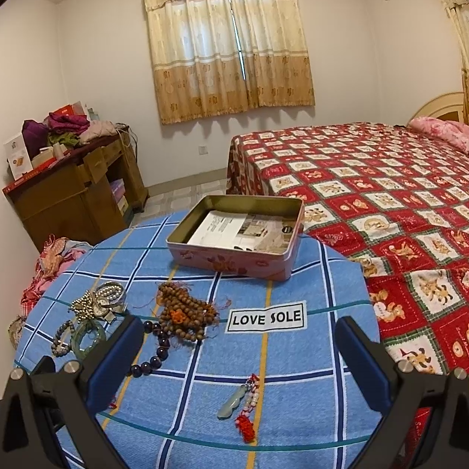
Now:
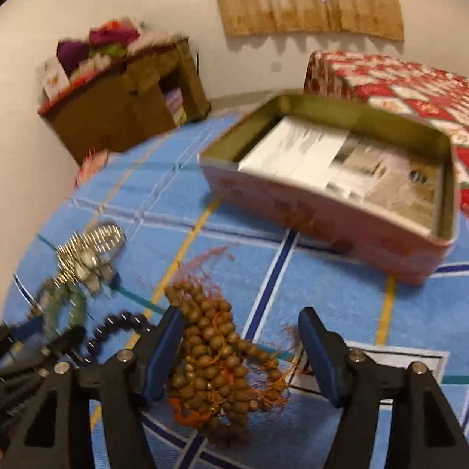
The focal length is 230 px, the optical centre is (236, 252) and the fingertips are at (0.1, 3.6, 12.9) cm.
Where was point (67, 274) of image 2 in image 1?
[84, 315]
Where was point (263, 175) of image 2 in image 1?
[200, 246]
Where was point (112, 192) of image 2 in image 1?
[104, 266]
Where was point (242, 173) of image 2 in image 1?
[191, 247]
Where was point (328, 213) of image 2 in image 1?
[232, 257]
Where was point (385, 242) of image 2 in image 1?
[257, 263]
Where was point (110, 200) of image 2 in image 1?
[104, 271]
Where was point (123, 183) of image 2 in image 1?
[112, 260]
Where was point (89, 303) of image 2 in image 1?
[106, 327]
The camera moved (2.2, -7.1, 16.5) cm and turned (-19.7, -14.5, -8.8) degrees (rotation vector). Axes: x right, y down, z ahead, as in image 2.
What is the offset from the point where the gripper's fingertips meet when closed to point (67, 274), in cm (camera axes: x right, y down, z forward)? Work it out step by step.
Same point in image 1: (84, 315)
Lens distortion: large, but it mostly cancels out here
With the camera's turn undone = (84, 315) rotated by (19.7, 14.5, 8.8) degrees = (158, 215)
Shift in x = 158 − 67 = 91 px
Pixels from centre = 158 − 236 = -78 px
Depth = (focal length × move right − pixels from centre × move ahead) ÷ shift = (230 × 2.2 − (-78) × 16.5) ÷ 91 = (506 − (-1287)) ÷ 91 = 1793 ÷ 91 = 19.7 cm
Right of the camera ≈ -18.3 cm
Down from the camera ≈ 2.4 cm
From the fingertips = (right, down, depth) − fingertips = (-18.3, 2.4, 19.7) − (0.1, 3.6, 12.9) = (-18.4, -1.2, 6.8) cm
Between the fingers? no
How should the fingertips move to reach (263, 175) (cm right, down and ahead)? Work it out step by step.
Same point in image 1: (200, 246)
Lens distortion: too large to triangulate
Depth ≈ 14.2 cm
Right of the camera ≈ 1.7 cm
Down from the camera ≈ -5.0 cm
From the fingertips = (right, down, depth) − fingertips = (1.7, -5.0, 14.2) − (0.1, 3.6, 12.9) = (1.6, -8.6, 1.3) cm
Between the fingers? no
